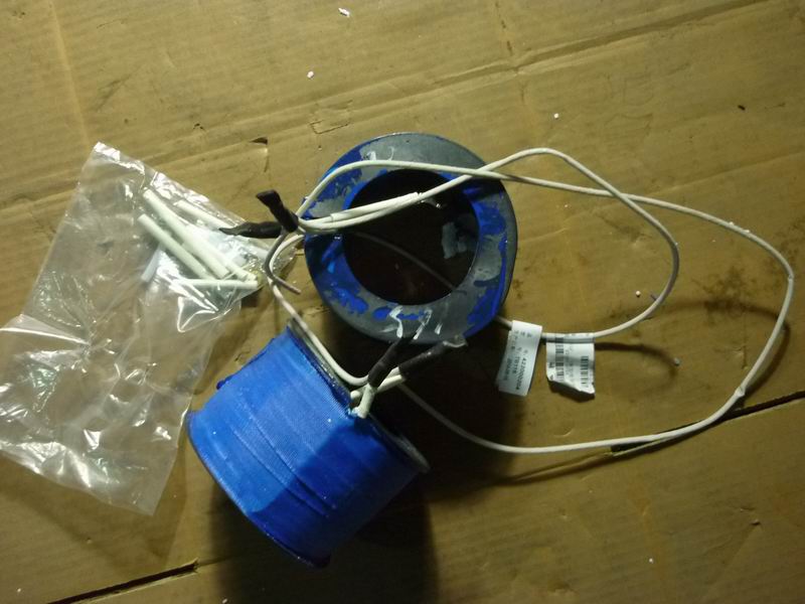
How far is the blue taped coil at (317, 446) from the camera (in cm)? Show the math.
Edge pixels: (227, 376), (371, 520)
True size ≈ 10.0 cm
Apparent size = √((371 - 227)² + (520 - 376)²) = 204 px
Focal length ≈ 770 px
Depth = focal length × true size / apparent size = 770 × 10.0 / 204 = 37.7 cm
